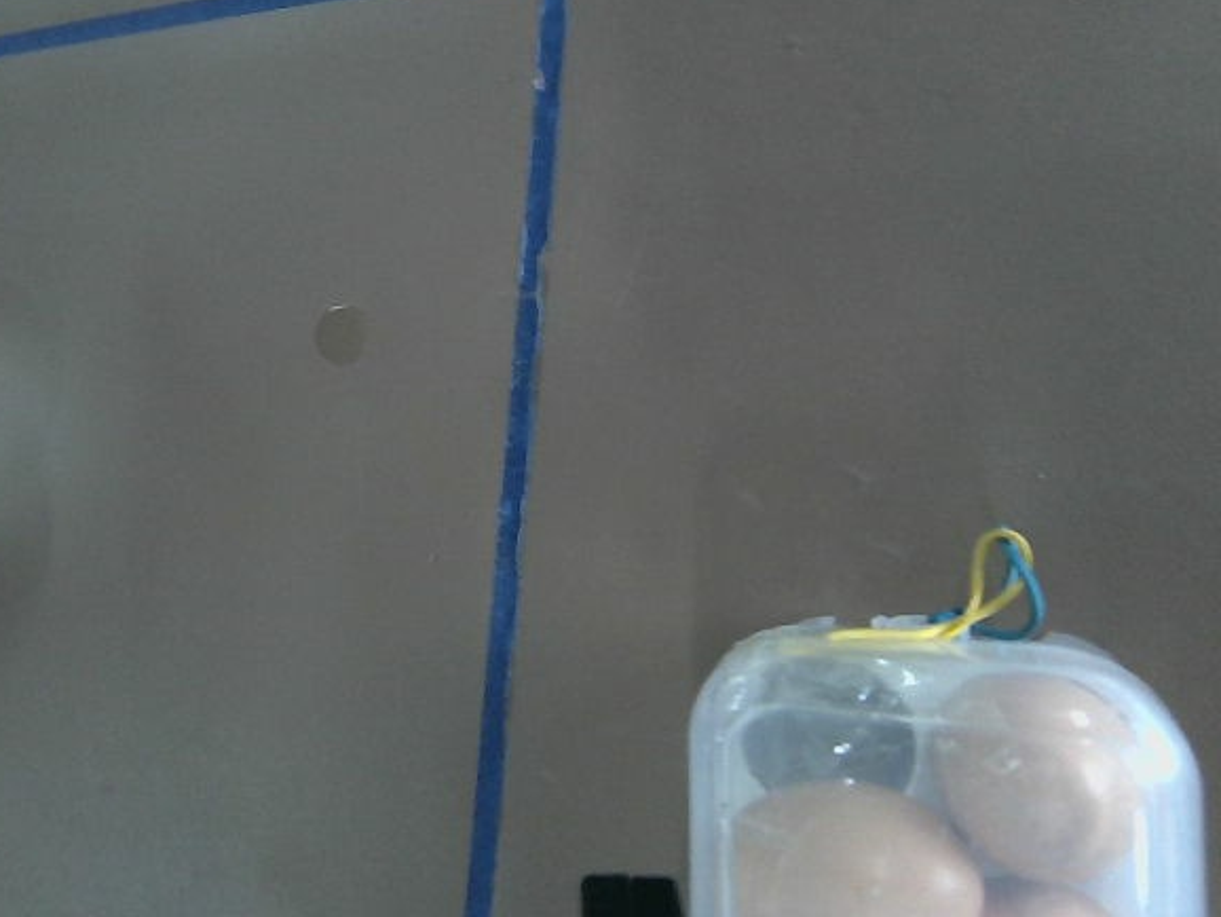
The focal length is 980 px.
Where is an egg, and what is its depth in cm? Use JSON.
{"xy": [820, 848], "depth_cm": 20.9}
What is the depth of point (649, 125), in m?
0.308
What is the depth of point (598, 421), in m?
0.310
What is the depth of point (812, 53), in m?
0.285
